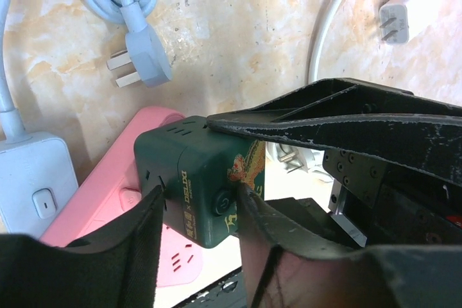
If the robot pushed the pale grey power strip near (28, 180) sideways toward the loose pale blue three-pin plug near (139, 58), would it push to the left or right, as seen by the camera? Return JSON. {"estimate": "right"}
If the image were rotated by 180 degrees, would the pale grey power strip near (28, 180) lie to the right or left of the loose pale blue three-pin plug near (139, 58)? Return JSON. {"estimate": "right"}
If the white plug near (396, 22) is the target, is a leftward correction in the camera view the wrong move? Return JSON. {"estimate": "yes"}
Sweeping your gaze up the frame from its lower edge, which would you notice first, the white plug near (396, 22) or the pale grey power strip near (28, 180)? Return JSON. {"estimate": "the pale grey power strip"}
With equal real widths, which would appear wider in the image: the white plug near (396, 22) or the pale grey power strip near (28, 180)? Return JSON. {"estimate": "the pale grey power strip"}
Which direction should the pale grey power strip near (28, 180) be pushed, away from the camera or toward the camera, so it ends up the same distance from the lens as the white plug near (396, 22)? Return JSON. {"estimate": "away from the camera"}
